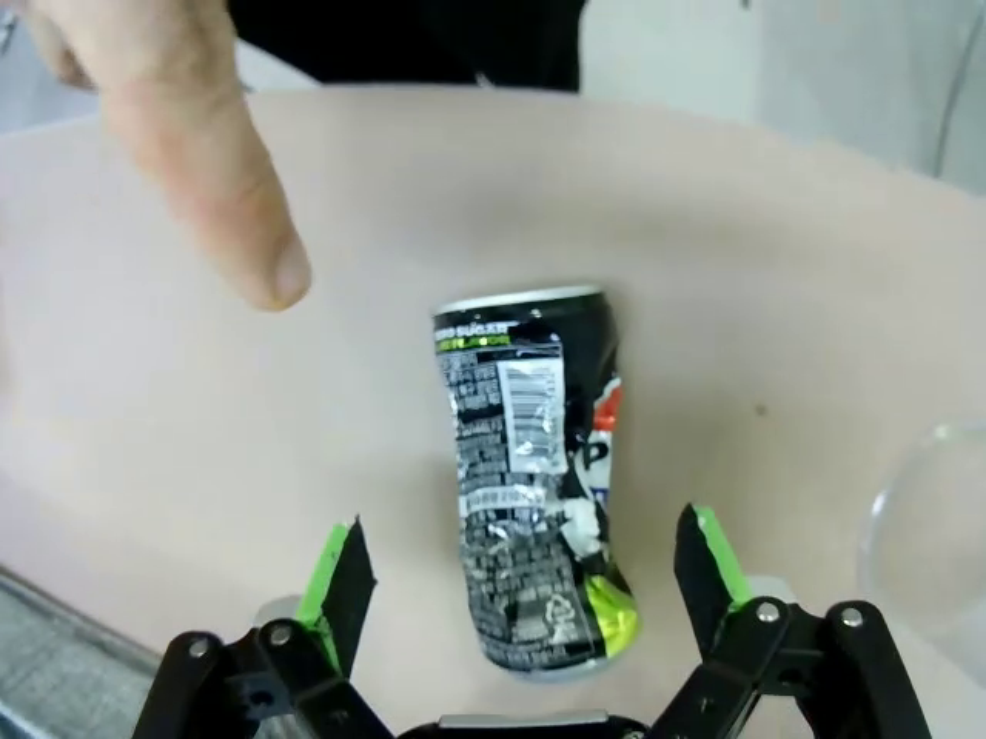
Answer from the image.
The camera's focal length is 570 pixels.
Report the depth value at the can. Answer in centimeters. Reply in plain English.
The camera's distance to the can comes out to 14.5 cm.
What's the grasp width for the can? Answer in centimeters. Reply in plain English.
In reality, the can is 4.1 cm wide.
